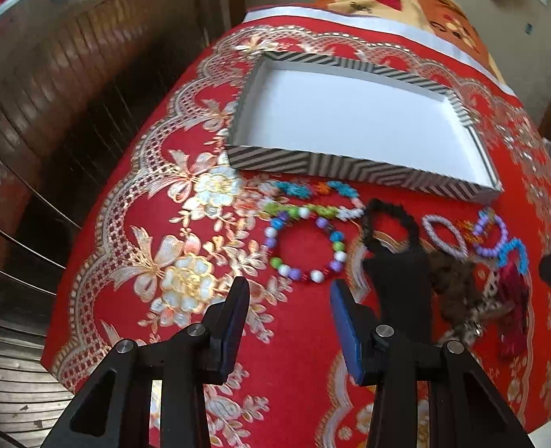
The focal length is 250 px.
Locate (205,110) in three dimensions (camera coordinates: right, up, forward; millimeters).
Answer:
(-99, 157, 306)

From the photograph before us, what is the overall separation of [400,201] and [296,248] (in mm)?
124

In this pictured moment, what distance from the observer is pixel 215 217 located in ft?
0.760

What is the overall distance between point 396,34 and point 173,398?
2.023 ft

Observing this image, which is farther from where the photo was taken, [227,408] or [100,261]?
[100,261]

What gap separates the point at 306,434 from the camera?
14.3cm

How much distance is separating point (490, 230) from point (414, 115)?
0.204m

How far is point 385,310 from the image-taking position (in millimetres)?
164

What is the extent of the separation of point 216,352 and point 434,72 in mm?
568

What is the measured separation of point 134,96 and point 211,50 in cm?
18.3

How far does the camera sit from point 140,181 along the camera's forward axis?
0.834 feet

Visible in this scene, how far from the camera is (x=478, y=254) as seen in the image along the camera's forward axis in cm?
20.6

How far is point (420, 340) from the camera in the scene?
147 millimetres

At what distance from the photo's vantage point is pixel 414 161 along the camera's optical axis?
26.1 centimetres

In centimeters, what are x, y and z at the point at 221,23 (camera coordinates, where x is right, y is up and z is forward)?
(-19.0, 66.1, 59.4)

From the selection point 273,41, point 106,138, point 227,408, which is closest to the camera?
point 227,408

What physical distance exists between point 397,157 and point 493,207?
6.40 inches

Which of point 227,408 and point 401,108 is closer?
point 227,408

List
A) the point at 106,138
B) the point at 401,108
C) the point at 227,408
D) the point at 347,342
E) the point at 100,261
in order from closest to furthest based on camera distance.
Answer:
the point at 347,342 → the point at 227,408 → the point at 100,261 → the point at 401,108 → the point at 106,138

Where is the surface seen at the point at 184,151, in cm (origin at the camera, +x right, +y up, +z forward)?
(-11.0, 8.7, 27.1)

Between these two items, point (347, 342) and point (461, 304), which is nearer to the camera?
point (347, 342)

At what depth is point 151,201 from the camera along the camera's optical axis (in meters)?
0.242

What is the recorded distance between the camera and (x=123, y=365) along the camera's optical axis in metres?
0.057
